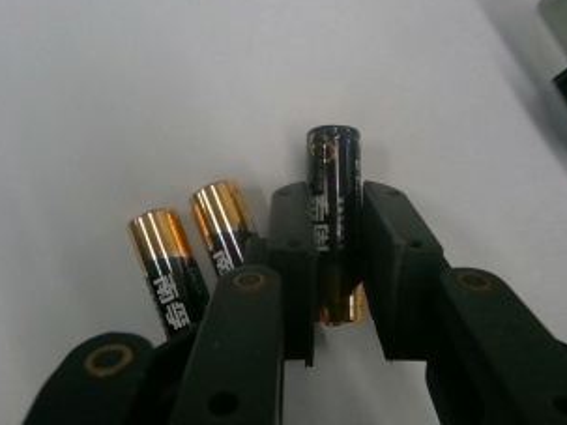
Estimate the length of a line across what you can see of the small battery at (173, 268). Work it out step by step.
Actual span: about 1.3 cm
Opposite edges: (147, 279), (196, 260)
Span in the image = sqrt((196 - 147)^2 + (279 - 260)^2) = 53 px
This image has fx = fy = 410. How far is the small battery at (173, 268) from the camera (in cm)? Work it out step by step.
Depth = focal length * actual span / span in the image = 410 * 1.3 / 53 = 10.1 cm
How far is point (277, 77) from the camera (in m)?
0.13
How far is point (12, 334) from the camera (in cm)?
11.6
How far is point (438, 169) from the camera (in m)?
0.12
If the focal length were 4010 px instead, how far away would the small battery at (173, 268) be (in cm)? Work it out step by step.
Depth = focal length * actual span / span in the image = 4010 * 1.3 / 53 = 98.4 cm
